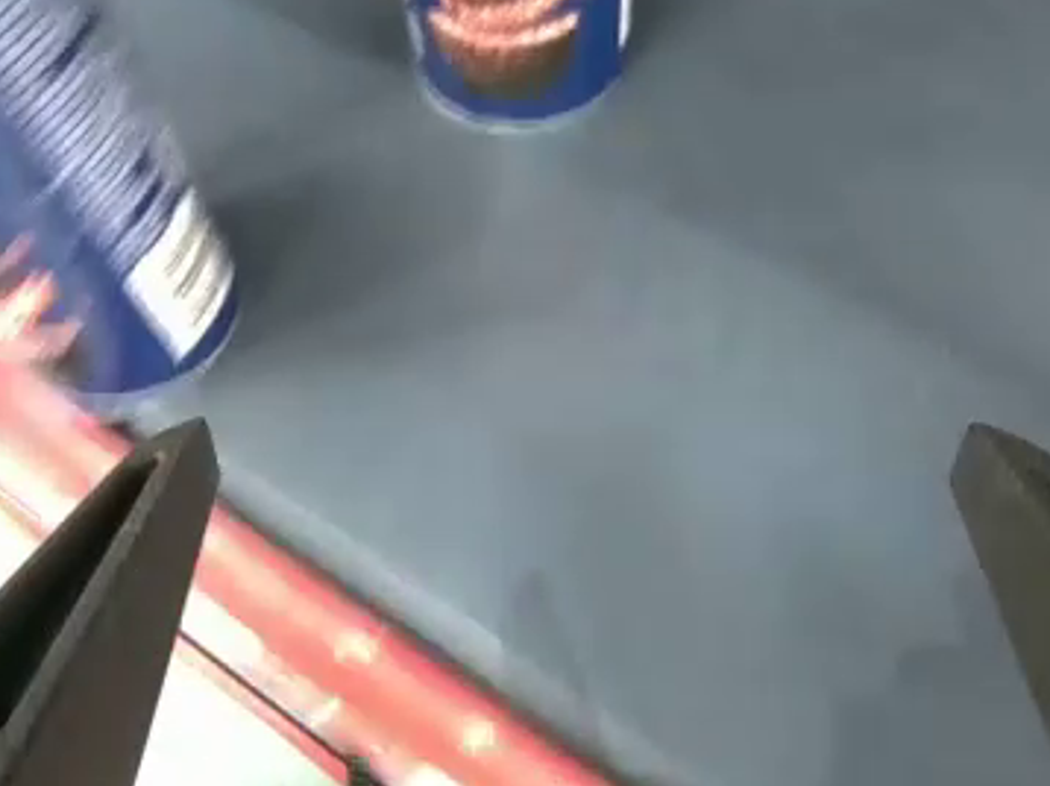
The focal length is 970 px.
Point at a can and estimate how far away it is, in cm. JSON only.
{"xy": [514, 19], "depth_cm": 24.4}
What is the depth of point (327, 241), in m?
0.271
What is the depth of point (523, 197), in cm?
27.4
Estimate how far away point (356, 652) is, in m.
0.220
